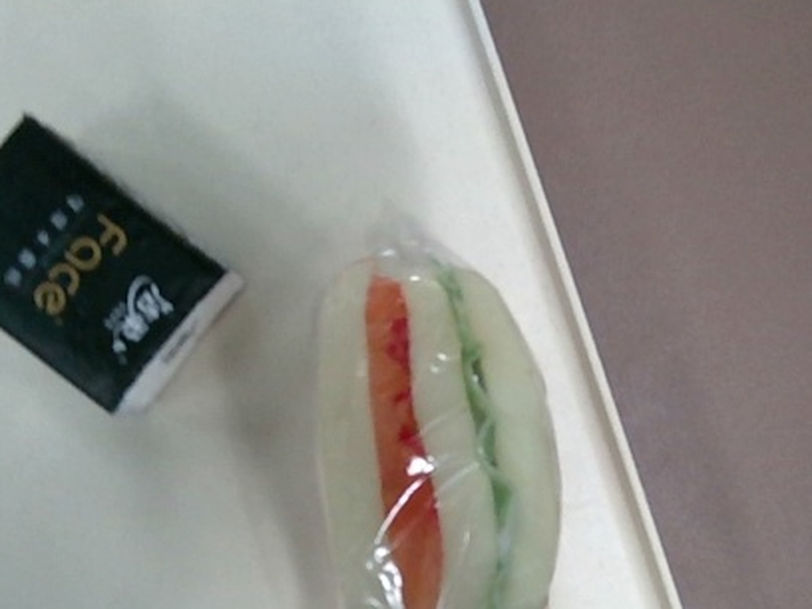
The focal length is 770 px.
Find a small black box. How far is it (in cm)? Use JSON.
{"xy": [72, 293], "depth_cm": 21.5}
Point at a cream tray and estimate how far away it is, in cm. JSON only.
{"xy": [18, 550], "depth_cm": 24.4}
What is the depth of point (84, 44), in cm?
24.0
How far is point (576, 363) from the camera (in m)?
0.252
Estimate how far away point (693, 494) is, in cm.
25.6
